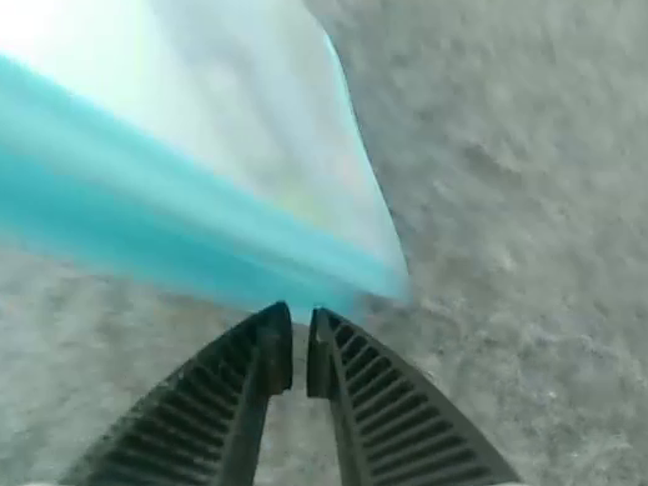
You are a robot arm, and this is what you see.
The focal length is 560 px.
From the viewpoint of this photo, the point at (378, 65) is 9.7 inches away.
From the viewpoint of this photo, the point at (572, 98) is 9.6 inches away.
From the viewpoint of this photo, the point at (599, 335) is 9.0 inches away.
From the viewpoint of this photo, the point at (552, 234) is 9.2 inches away.
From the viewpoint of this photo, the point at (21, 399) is 8.8 inches away.
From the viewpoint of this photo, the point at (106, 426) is 8.7 inches away.
